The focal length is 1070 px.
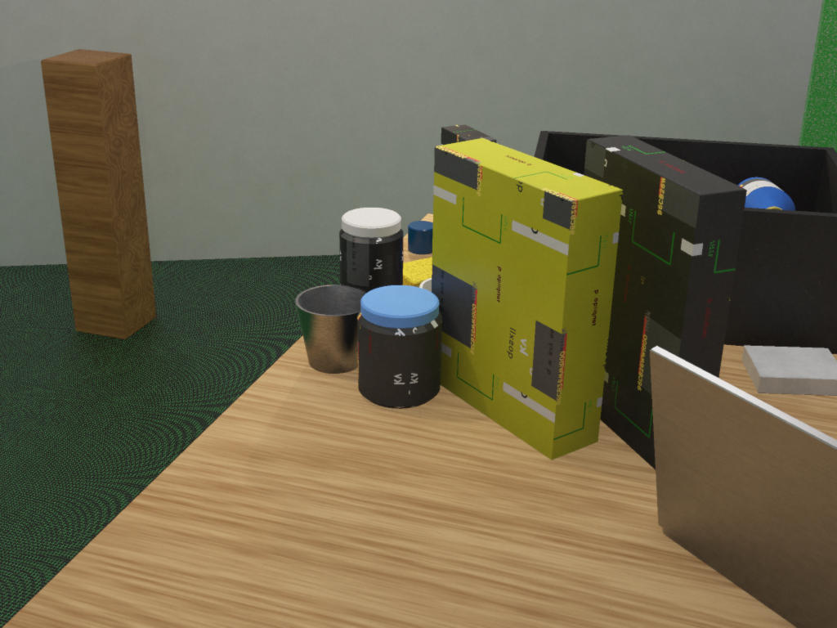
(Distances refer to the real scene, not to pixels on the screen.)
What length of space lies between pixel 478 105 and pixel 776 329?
2678mm

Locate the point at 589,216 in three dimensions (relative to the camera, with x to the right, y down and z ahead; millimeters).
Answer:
(153, -87, 954)

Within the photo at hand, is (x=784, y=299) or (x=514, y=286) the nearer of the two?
(x=514, y=286)

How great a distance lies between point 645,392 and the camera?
1.03 metres

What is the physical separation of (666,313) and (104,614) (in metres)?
0.55

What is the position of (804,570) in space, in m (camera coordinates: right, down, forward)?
(0.286, 0.190, 0.793)

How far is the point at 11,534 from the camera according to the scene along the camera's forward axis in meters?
2.40

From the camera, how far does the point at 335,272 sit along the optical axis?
383.3cm

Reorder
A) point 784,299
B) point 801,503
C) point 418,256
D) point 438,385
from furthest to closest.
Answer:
point 418,256 > point 784,299 > point 438,385 > point 801,503

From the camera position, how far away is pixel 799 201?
148.9 cm

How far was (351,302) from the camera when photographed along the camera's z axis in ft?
4.05

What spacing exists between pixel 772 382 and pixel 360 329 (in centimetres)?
45.4

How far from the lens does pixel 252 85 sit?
369.1 cm

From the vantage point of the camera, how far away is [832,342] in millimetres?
1263

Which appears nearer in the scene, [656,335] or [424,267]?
[656,335]

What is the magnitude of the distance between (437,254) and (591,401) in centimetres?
22.4

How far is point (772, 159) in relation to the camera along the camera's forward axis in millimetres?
1472

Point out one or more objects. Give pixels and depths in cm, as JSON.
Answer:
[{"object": "box", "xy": [791, 370], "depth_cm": 118.3}]
